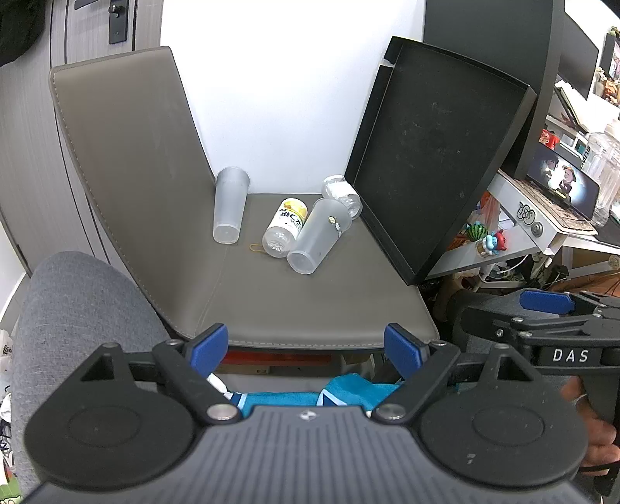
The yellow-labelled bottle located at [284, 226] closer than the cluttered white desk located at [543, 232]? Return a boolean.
false
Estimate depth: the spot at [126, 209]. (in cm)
Measured from the camera, the spot at [126, 209] is 31.4cm away.
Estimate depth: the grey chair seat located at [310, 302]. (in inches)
The range from the camera to the grey chair seat located at [310, 302] is 18.9in.
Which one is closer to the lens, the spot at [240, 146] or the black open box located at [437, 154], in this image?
Of the black open box located at [437, 154] and the spot at [240, 146], the one nearer the lens is the black open box located at [437, 154].
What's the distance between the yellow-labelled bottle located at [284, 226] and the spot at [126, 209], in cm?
distance from the yellow-labelled bottle located at [284, 226] to the spot at [126, 209] is roughly 29.0cm
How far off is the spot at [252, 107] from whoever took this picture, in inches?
The distance between the lens and the spot at [252, 107] is 22.5in.
